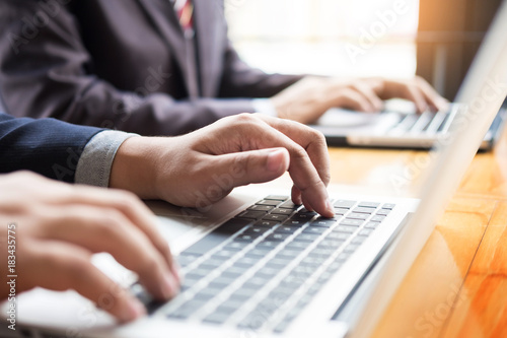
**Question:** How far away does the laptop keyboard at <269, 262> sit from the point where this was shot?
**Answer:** Its depth is about 60.4 cm.

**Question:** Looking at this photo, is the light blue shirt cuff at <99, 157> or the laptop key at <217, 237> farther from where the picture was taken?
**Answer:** It would be the light blue shirt cuff.

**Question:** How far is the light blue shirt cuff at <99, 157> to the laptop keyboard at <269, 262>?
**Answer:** Looks like 23.3 cm.

